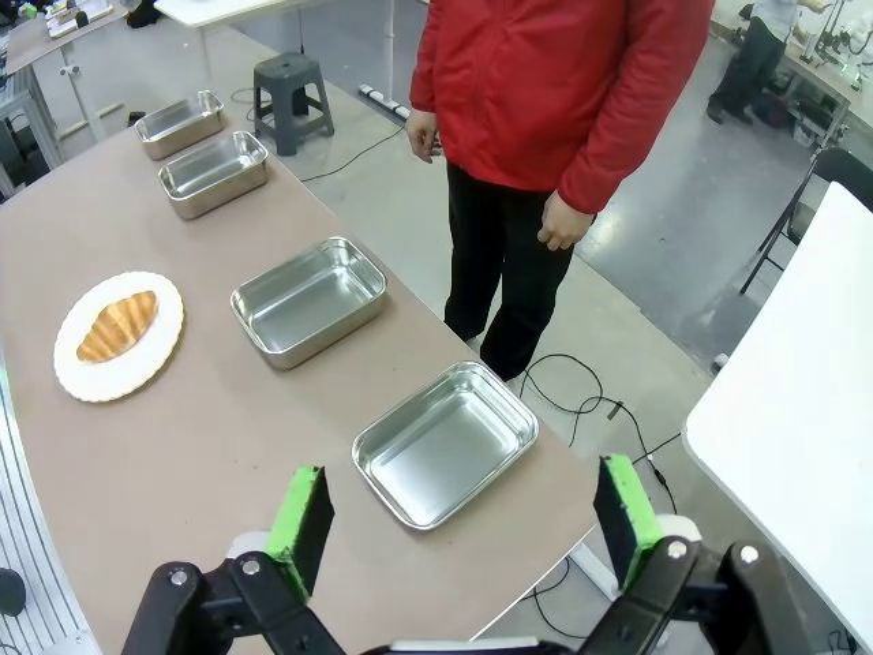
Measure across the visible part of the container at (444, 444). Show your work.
Real size ≈ 13.0 cm
Edges: (408, 398), (483, 487)
Size in pixels = √((483 − 408)² + (487 − 398)²) = 116 px
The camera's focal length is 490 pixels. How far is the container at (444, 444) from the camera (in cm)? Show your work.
Distance = focal length × real size / size in pixels = 490 × 13.0 / 116 = 54.9 cm
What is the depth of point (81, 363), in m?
0.573
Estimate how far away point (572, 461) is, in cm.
56.3
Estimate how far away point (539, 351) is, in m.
1.732
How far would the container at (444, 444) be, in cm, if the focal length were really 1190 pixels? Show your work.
Distance = focal length × real size / size in pixels = 1190 × 13.0 / 116 = 133.4 cm
